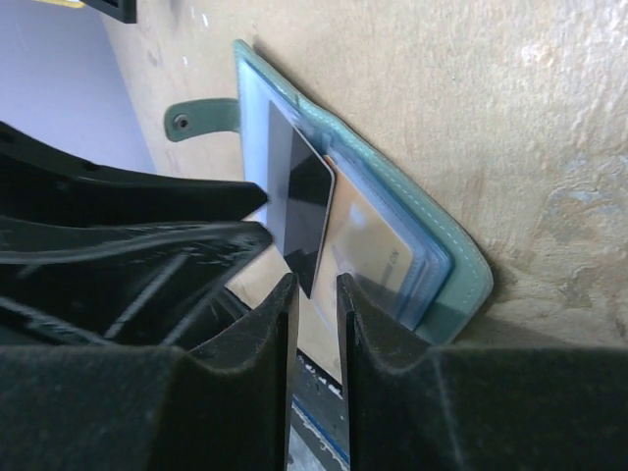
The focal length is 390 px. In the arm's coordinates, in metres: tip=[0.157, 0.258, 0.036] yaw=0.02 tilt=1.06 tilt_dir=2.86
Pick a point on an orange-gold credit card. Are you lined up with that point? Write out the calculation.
Orange-gold credit card: at (363, 247)
Spot straight below the gripper: (350, 268)
Gap right in the image: about 0.008 m
Gap up in the image: about 0.016 m
Image right, in the arm's axes = (cos(yaw), sin(yaw)) = (cos(0.02), sin(0.02)) = (1.000, 0.020)
Image up, in the arm's axes = (-sin(yaw), cos(yaw)) = (-0.020, 1.000)
Move = gap right * image right + gap up * image up = 0.008 * (1.000, 0.020) + 0.016 * (-0.020, 1.000) = (0.008, 0.016) m
New position = tip + move = (0.157, 0.258) + (0.008, 0.016) = (0.165, 0.274) m
Distance to move = sqrt(0.008^2 + 0.016^2) = 0.018 m
Lined up (within 0.02 m)? 0.018 < 0.02, so yes
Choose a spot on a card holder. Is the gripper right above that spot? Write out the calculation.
Card holder: at (467, 287)
Spot straight below the gripper: (350, 268)
Gap right in the image: about 0.050 m
Gap up in the image: about 0.026 m (measured in the arm's xy plane; from this camera angle, the point appears below the landing spot)
Image right, in the arm's axes = (cos(yaw), sin(yaw)) = (cos(0.02), sin(0.02)) = (1.000, 0.020)
Image up, in the arm's axes = (-sin(yaw), cos(yaw)) = (-0.020, 1.000)
Move = gap right * image right + gap up * image up = 0.050 * (1.000, 0.020) + 0.026 * (-0.020, 1.000) = (0.049, 0.027) m
New position = tip + move = (0.157, 0.258) + (0.049, 0.027) = (0.206, 0.285) m
Distance to move = sqrt(0.049^2 + 0.027^2) = 0.056 m
Lined up (within 0.02 m)? 0.056 >= 0.02, so no
